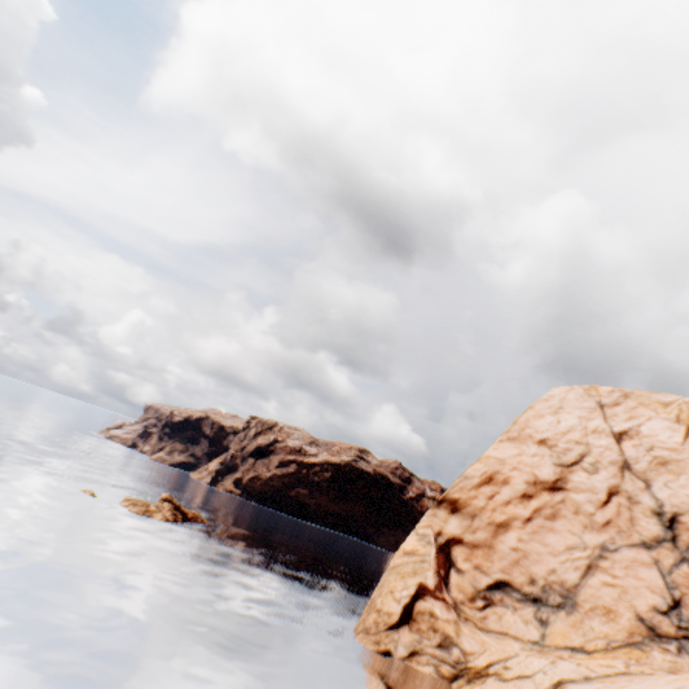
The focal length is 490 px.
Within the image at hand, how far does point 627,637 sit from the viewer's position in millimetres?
34489

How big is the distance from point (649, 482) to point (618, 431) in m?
6.18

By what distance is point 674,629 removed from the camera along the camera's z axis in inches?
1345

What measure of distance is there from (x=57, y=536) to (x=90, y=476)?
106ft

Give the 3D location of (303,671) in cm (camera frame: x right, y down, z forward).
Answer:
(-186, 1704, 2788)

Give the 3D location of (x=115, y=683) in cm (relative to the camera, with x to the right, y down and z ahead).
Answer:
(-858, 1296, 2137)

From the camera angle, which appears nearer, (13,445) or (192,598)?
(192,598)

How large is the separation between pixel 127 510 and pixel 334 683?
34.1m

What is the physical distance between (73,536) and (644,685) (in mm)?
36974

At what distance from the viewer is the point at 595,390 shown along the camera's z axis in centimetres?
5362

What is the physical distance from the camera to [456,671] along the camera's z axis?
33517 mm

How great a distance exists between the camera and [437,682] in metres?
32.4

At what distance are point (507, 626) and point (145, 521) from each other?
113ft

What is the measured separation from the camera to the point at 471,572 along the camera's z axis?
43.5 metres

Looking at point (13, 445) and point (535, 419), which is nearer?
point (535, 419)

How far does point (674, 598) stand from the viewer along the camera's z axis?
1406 inches

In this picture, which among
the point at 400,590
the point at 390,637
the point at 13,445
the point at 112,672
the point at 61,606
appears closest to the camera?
the point at 112,672

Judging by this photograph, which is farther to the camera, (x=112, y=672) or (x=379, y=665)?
(x=379, y=665)

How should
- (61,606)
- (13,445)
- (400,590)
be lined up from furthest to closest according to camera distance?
1. (13,445)
2. (400,590)
3. (61,606)

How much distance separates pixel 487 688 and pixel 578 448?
82.1 feet

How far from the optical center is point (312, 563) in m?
58.2

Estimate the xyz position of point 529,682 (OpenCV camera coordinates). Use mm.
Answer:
(10995, 19621, 29509)

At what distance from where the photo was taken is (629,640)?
34.2 metres
